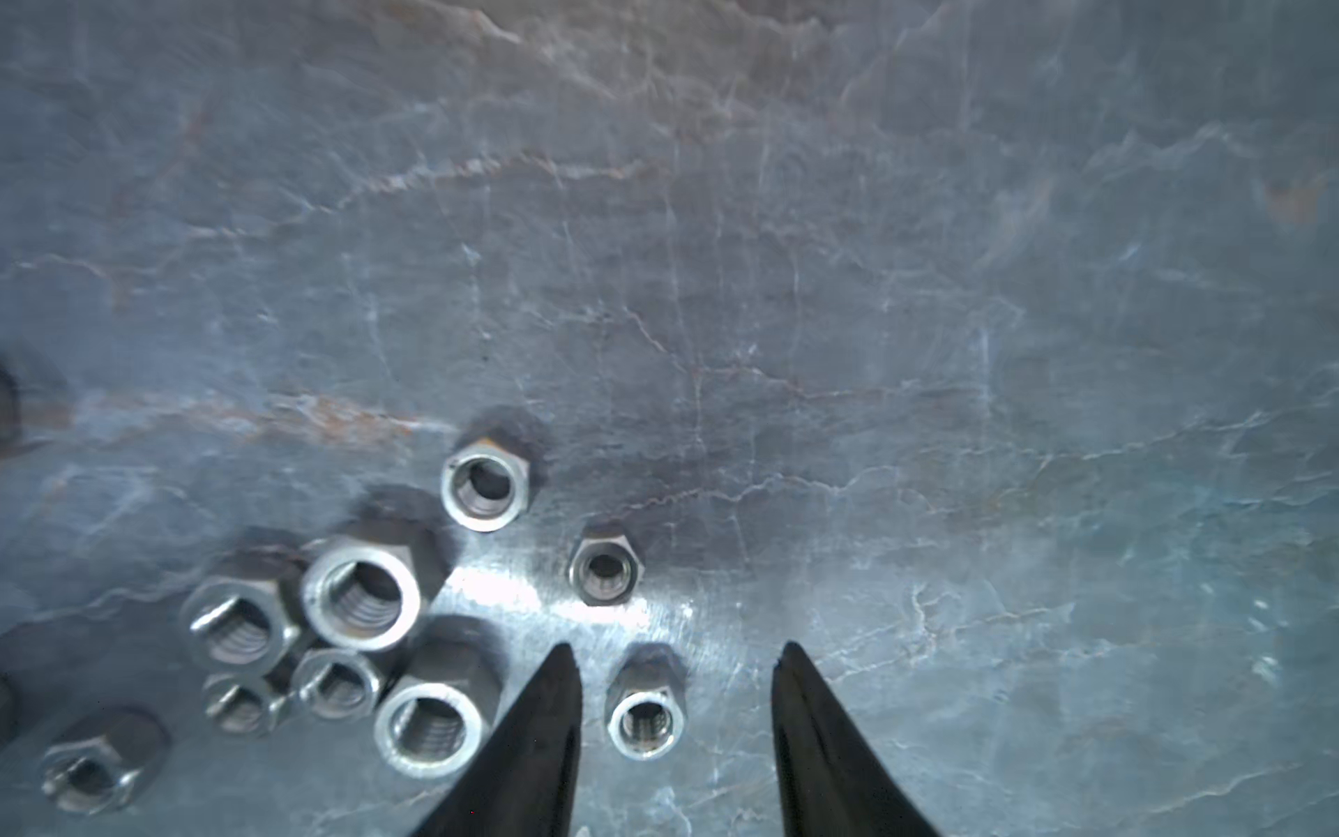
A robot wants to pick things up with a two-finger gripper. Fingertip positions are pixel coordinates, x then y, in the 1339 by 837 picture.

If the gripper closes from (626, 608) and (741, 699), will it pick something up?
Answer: No

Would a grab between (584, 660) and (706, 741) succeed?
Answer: Yes

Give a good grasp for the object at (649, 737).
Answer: [[561, 716], [723, 693]]

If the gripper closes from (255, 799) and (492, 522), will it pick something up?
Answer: No

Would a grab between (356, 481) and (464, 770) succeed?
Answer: Yes

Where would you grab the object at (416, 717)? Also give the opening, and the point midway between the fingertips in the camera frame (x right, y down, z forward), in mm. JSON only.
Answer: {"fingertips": [[179, 522], [516, 745]], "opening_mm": 89, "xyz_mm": [-72, 51, 109]}

